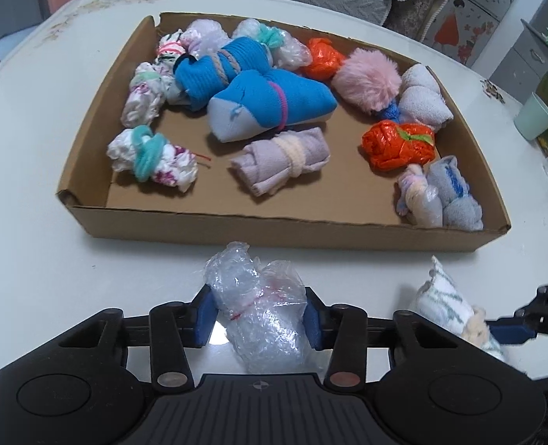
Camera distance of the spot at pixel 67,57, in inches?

9.5 inches.

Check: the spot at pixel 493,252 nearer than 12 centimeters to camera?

No.

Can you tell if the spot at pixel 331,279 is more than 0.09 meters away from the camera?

Yes.

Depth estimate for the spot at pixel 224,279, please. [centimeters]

13.6 centimeters.

